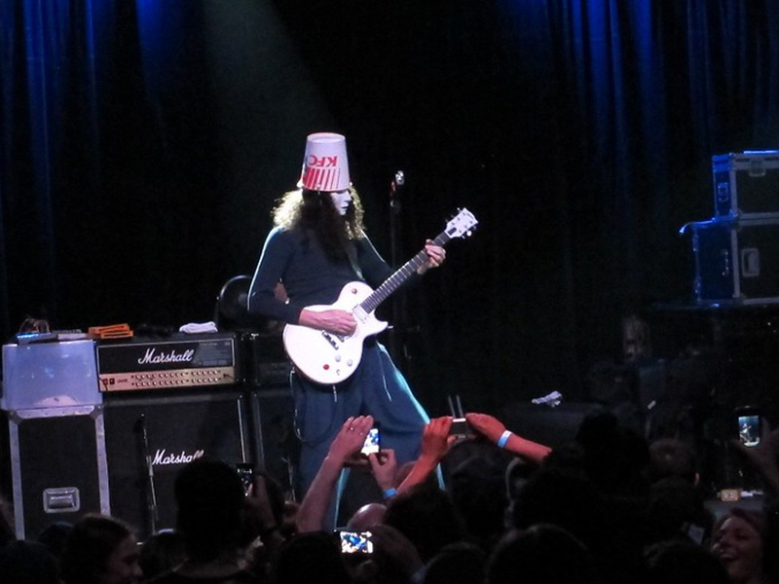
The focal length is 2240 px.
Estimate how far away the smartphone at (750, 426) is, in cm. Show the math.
Opposite edges: (748, 406), (750, 447)
Physical span parallel to the image plane ≈ 21.1 cm
Apparent span = √((750 − 748)² + (447 − 406)²) = 41 px
Distance from the camera = focal length × physical span ÷ apparent span = 2240 × 21.1 ÷ 41 = 1152.8 cm
